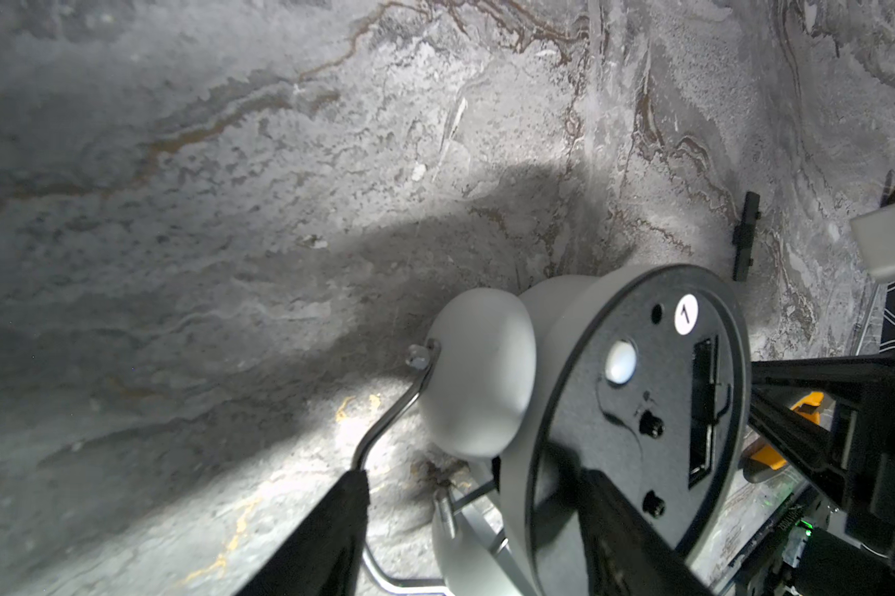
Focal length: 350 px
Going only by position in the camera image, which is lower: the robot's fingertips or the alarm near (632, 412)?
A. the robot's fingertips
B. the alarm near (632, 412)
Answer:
A. the robot's fingertips
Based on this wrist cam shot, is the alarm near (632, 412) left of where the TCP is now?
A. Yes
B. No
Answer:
B. No
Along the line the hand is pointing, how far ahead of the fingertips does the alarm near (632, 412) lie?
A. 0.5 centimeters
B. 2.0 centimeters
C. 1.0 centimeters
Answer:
B. 2.0 centimeters
